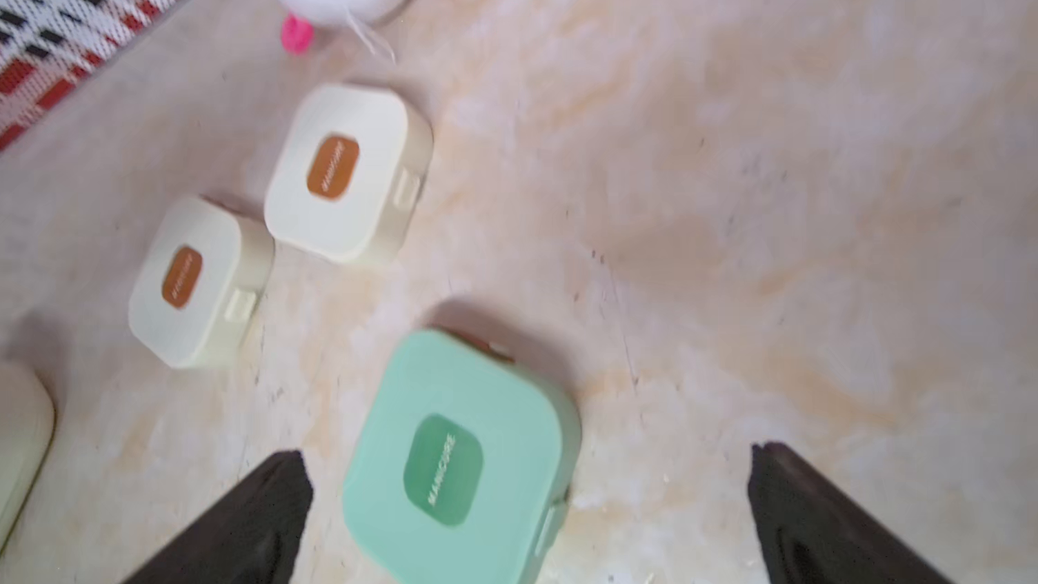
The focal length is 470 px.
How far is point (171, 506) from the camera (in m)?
0.337
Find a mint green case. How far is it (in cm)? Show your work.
Pixel: (461, 467)
Opposite edges: (358, 441), (556, 531)
Apparent size = √((556 - 358)² + (531 - 441)²) = 217 px
Physical size ≈ 11.2 cm
Distance from the camera = focal length · physical size / apparent size = 470 · 11.2 / 217 = 24.3 cm
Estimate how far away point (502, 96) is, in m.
0.304
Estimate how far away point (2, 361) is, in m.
0.495
